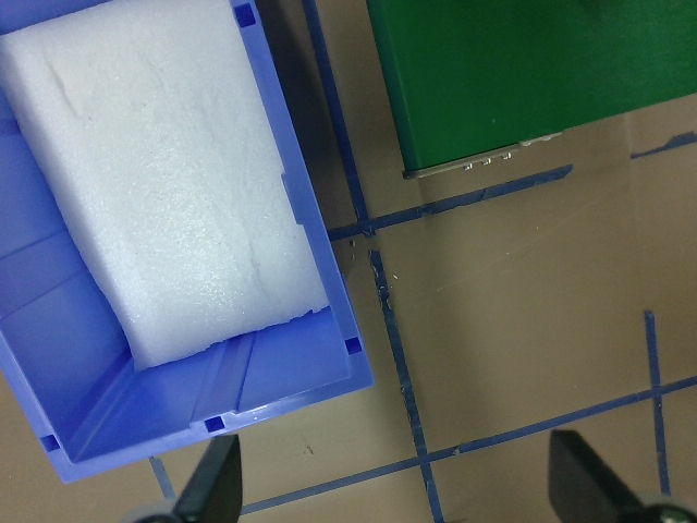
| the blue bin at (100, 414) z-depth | 343 mm. |
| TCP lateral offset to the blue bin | Left 184 mm. |
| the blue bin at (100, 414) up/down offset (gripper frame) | Down 65 mm. |
